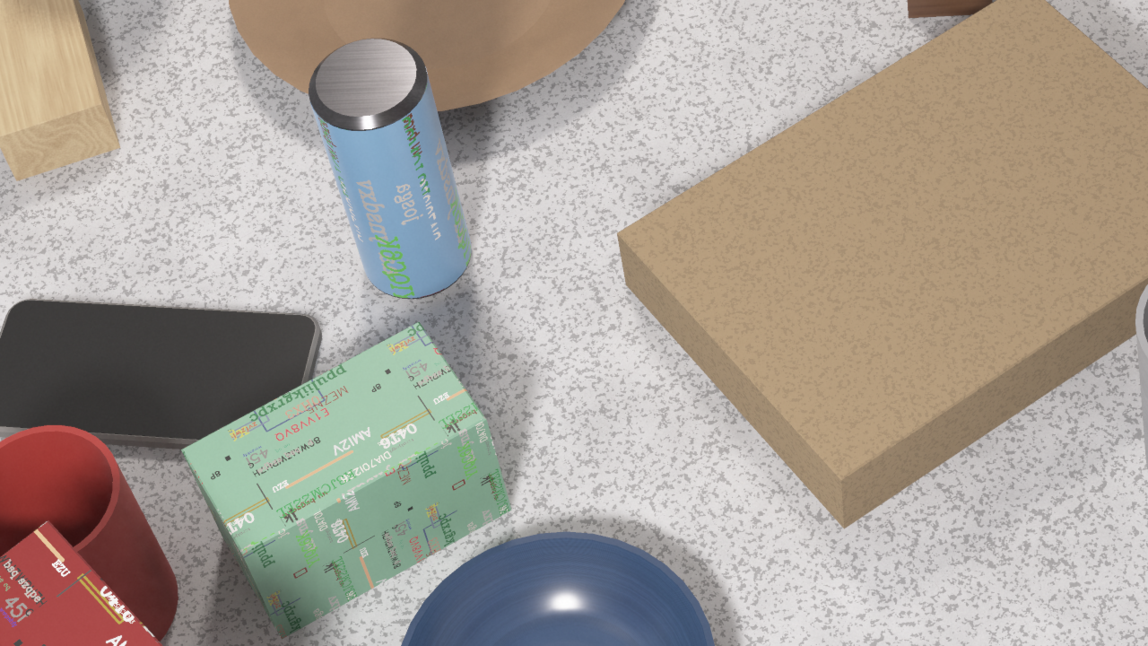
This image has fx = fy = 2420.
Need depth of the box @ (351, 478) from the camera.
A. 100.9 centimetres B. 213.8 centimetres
A
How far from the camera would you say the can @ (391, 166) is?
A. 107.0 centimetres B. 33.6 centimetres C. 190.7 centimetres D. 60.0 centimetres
A
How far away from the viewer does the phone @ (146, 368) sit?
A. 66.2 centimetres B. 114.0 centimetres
B
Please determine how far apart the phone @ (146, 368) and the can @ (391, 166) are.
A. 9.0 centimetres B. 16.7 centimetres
B
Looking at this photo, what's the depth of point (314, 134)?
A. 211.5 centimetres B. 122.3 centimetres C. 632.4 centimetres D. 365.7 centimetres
B
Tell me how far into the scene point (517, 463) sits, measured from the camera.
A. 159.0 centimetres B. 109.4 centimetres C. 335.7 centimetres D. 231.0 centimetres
B
